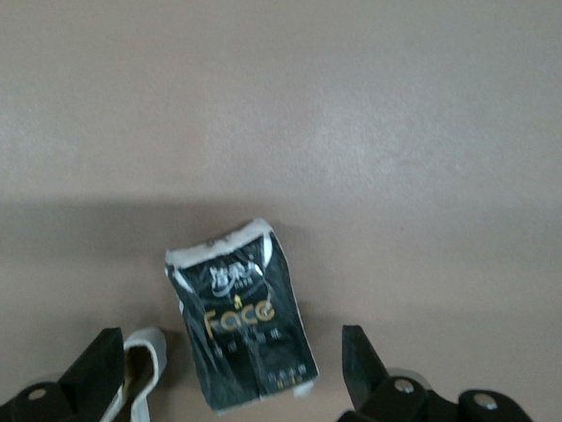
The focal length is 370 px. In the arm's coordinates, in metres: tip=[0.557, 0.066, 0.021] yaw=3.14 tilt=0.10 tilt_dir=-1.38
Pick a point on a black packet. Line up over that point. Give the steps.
Black packet: pixel (231, 279)
Going straight down, the gripper lands at: (233, 334)
Gap right in the picture: about 0.001 m
Gap up in the picture: about 0.028 m
Picture right, in the arm's axes = (cos(yaw), sin(yaw)) = (cos(3.14), sin(3.14)) = (-1.000, 0.002)
Picture up, in the arm's axes = (-sin(yaw), cos(yaw)) = (-0.002, -1.000)
Move = gap right * picture right + gap up * picture up = 0.001 * (-1.000, 0.002) + 0.028 * (-0.002, -1.000) = (-0.001, -0.028) m
New position = tip + move = (0.557, 0.066) + (-0.001, -0.028) = (0.556, 0.038) m
Distance to move = sqrt((-0.001)^2 + (-0.028)^2) = 0.028 m
Lined up to begin with (within 0.02 m)? 0.028 >= 0.02, so no
